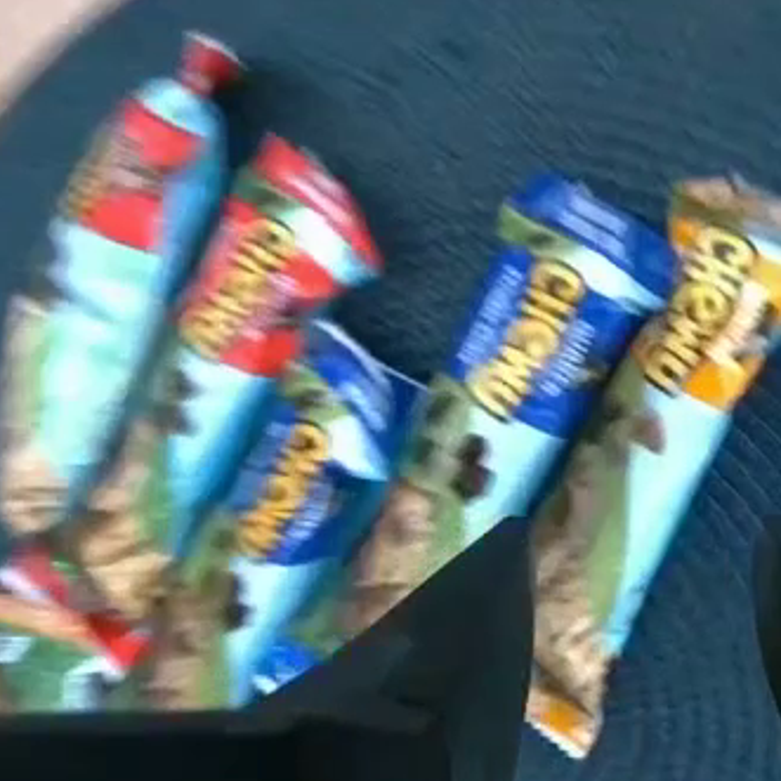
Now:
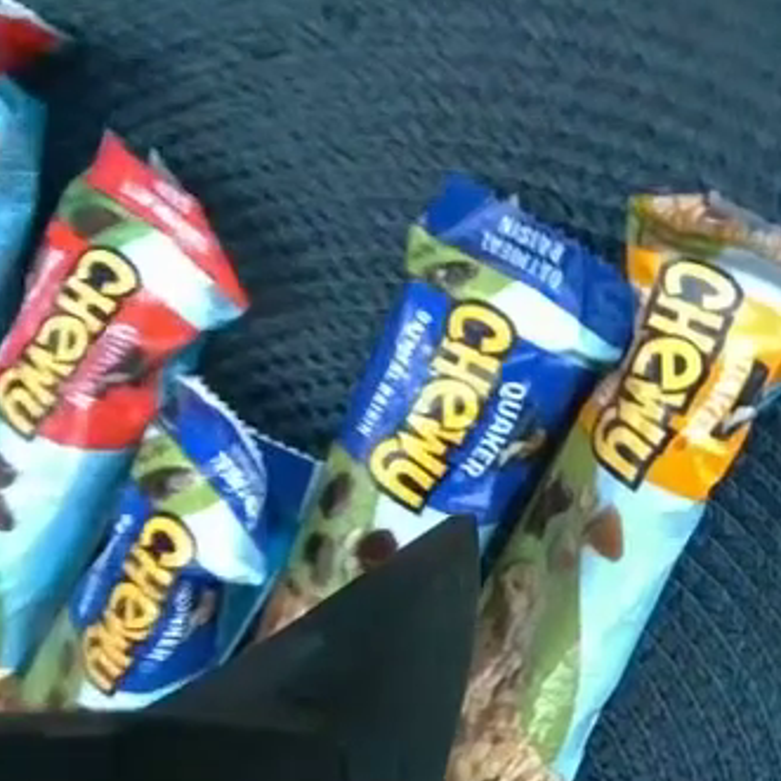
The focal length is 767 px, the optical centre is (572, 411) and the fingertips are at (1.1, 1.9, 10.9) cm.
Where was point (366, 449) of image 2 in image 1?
[467, 373]
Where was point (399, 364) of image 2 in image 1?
[494, 308]
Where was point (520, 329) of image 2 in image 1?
[588, 281]
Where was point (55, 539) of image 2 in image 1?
[222, 441]
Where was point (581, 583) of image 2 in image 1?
[632, 476]
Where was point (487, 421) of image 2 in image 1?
[561, 351]
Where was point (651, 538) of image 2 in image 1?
[687, 437]
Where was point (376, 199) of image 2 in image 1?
[477, 188]
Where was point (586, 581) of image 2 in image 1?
[635, 474]
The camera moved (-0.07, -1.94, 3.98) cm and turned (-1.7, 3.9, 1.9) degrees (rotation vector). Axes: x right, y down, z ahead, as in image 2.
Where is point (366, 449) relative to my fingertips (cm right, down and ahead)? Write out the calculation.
Match in image 1: (467, 373)
Lens distortion: small
Corrected for the turn = (467, 373) rotated by (1.7, -3.9, -1.9) degrees = (411, 354)
Shift in y = 354 - 449 = -95 px
Pixels from centre = 354 - 411 = -57 px
Depth = (focal length * move down - pixels from centre * move ahead) / shift = (767 * (-1.94) - (-57) * 3.98) / (-95) = (-1487.98 - (-226.86)) / (-95) = -1261.12 / (-95) = 13.3 cm
Right of the camera = (x - centre x) * depth / focal length = (366 - 572) * 13.3 / 767 = -3.6 cm
Down from the camera = (y - centre y) * depth / focal length = (449 - 411) * 13.3 / 767 = 0.7 cm
Offset = (right, down, depth) - fingertips = (-3.6, 0.7, 13.3) - (1.1, 1.9, 10.9) = (-4.7, -1.2, 2.4) cm
Between the fingers? no
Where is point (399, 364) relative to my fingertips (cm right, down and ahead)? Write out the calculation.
Match in image 1: (494, 308)
Lens distortion: small
Corrected for the turn = (494, 308) rotated by (1.7, -3.9, -1.9) degrees = (437, 287)
Shift in y = 287 - 364 = -77 px
Pixels from centre = 287 - 411 = -124 px
Depth = (focal length * move down - pixels from centre * move ahead) / shift = (767 * (-1.94) - (-124) * 3.98) / (-77) = (-1487.98 - (-493.52)) / (-77) = -994.46 / (-77) = 12.9 cm
Right of the camera = (x - centre x) * depth / focal length = (399 - 572) * 12.9 / 767 = -2.9 cm
Down from the camera = (y - centre y) * depth / focal length = (364 - 411) * 12.9 / 767 = -0.8 cm
Offset = (right, down, depth) - fingertips = (-2.9, -0.8, 12.9) - (1.1, 1.9, 10.9) = (-4.0, -2.7, 2.0) cm
Between the fingers? no
